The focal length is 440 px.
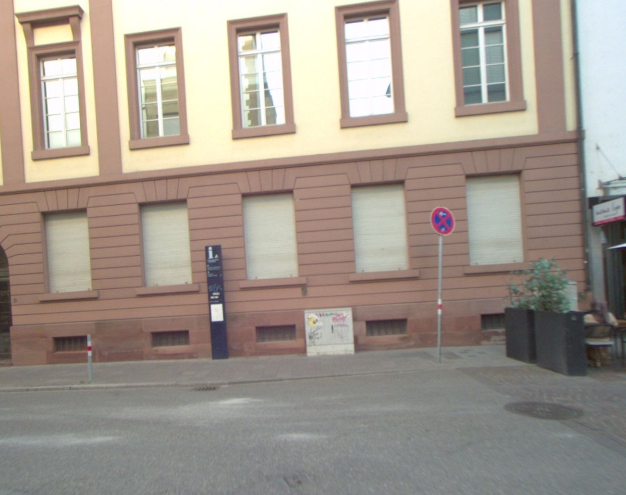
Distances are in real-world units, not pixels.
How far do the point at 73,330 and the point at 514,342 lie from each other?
10313 millimetres

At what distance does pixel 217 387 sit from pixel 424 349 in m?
5.11

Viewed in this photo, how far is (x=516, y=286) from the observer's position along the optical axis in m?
10.8

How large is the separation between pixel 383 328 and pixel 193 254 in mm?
5108

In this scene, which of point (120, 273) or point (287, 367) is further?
point (120, 273)

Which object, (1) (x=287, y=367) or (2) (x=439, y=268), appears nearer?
(1) (x=287, y=367)

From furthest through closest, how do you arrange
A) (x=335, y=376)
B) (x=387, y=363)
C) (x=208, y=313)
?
(x=208, y=313), (x=387, y=363), (x=335, y=376)

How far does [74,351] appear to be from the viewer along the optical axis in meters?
10.8

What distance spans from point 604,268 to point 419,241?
13.6ft

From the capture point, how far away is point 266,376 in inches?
352

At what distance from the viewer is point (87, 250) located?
36.4 ft

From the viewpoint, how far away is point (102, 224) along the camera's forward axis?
1092cm

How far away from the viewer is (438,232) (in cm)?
909

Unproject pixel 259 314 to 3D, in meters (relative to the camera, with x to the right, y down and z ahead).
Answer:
(-1.38, 1.66, 10.72)

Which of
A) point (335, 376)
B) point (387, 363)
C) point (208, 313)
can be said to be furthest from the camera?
point (208, 313)

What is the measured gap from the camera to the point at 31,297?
1073cm

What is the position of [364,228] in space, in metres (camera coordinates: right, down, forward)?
(1.20, -0.44, 11.16)

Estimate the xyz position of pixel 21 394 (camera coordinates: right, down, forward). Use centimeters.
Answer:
(-601, 300, 813)

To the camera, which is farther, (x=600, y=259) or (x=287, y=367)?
(x=600, y=259)

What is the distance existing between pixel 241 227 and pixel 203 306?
221 centimetres

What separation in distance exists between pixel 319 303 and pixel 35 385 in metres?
6.78

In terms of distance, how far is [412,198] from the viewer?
11.0 meters

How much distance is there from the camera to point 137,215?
36.0 feet
